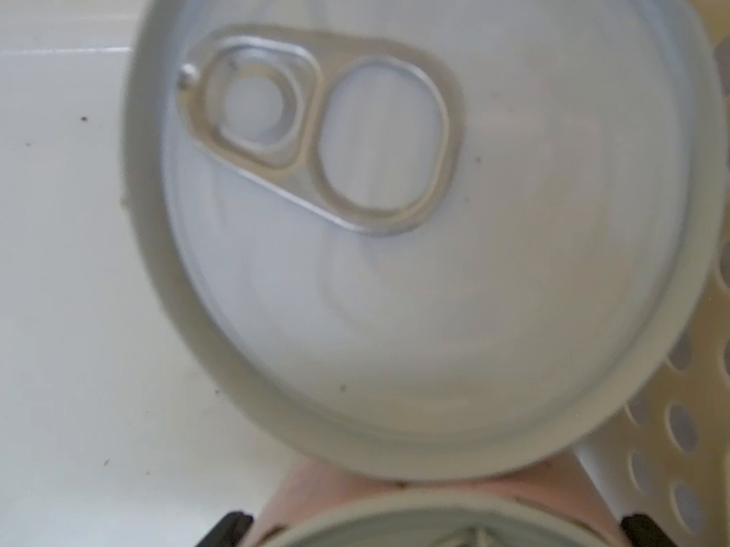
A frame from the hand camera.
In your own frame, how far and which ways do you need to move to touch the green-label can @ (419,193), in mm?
1 to the left, 69 up, 5 back
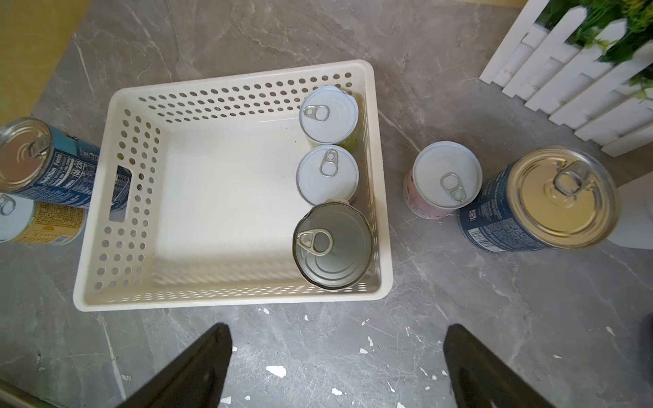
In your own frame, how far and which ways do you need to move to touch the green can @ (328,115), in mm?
5 to the left, 54 up, 241 forward
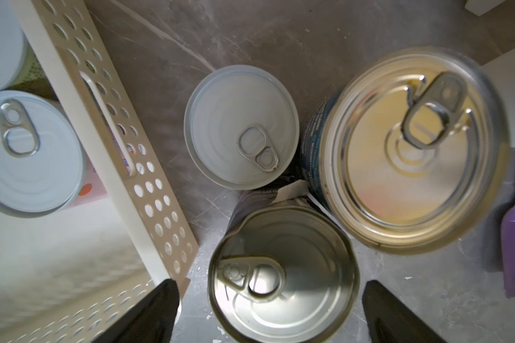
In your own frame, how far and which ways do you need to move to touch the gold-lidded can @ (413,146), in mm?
66 to the right, 59 up, 24 forward
